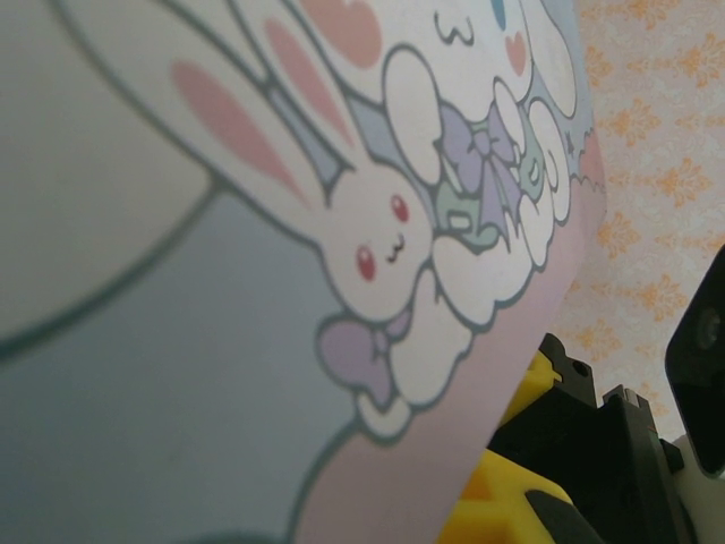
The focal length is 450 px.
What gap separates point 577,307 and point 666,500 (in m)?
0.534

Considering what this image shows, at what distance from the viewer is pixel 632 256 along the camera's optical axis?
568 millimetres

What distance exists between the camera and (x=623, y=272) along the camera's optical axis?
1.883 ft

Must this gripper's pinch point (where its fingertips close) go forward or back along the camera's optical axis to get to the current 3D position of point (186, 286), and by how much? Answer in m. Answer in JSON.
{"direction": "back", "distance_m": 0.055}

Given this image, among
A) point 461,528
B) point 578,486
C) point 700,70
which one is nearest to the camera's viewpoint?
point 461,528

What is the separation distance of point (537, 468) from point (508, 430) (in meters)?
0.020

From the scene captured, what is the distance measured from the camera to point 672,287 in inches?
21.55

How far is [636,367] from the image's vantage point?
1.876 feet

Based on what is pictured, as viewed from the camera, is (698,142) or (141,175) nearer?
(141,175)

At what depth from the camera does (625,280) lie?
0.573 meters

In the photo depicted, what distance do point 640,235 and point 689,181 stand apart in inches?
3.14

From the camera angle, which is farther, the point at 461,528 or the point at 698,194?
the point at 698,194

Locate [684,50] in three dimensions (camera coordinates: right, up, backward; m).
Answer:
(0.393, 0.267, -0.529)

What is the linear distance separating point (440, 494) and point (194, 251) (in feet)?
0.154

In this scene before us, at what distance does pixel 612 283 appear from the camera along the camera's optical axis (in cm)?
58.1

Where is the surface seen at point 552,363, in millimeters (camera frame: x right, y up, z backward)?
(63, -29, -144)

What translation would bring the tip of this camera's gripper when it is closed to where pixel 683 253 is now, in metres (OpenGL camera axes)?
(0.399, 0.059, -0.447)

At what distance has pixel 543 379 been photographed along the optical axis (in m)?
0.136

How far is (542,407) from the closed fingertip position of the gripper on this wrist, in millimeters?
75

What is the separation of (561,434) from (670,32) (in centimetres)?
60.6

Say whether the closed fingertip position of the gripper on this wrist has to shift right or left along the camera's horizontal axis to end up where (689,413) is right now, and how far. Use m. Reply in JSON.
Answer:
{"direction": "right", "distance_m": 0.088}

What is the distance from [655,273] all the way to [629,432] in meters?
0.522

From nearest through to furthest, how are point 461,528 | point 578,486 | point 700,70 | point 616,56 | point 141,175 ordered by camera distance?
point 141,175 → point 461,528 → point 578,486 → point 700,70 → point 616,56

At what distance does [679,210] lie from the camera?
1.772ft

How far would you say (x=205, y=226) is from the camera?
0.041m

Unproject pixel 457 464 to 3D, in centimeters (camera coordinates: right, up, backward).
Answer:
(1.4, -2.7, -6.3)
